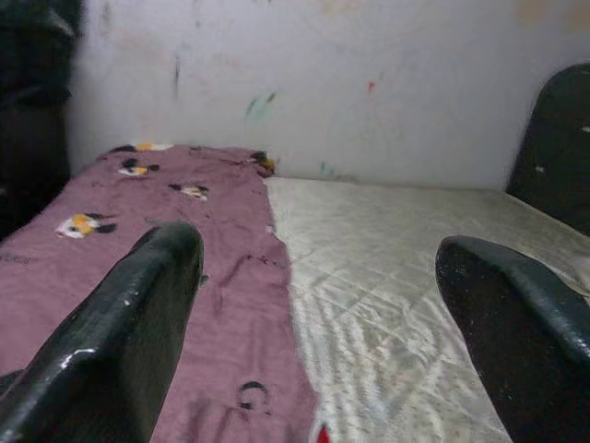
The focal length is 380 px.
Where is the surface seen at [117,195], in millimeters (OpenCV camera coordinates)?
(-509, -73, 1071)

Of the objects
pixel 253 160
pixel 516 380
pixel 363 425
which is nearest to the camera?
pixel 516 380

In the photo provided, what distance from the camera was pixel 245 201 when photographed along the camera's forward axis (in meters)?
1.160

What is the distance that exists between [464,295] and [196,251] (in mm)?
67

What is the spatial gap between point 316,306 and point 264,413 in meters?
0.287

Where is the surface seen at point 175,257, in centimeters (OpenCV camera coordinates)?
(-2.6, 0.8, 8.2)

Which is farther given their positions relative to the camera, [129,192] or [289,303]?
[129,192]

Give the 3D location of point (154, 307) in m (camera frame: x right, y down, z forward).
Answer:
(-0.026, 0.016, 0.070)

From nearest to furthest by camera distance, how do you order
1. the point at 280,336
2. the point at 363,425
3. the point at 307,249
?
the point at 363,425 < the point at 280,336 < the point at 307,249

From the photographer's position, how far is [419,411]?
551 millimetres

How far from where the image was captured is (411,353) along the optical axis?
662 millimetres

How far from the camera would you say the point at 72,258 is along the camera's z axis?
2.594ft

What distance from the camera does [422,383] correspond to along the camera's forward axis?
0.600 m

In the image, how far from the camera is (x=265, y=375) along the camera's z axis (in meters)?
0.544

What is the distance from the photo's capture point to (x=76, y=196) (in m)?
1.044

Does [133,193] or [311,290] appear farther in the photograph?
[133,193]

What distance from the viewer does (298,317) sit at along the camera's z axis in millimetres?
718

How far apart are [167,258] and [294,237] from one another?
37.33 inches

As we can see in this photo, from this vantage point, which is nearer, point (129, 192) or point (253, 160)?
point (129, 192)

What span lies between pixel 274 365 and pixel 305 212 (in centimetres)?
68.3

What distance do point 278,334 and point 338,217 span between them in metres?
0.630

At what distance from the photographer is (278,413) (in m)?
0.489

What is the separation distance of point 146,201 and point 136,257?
1.060 m
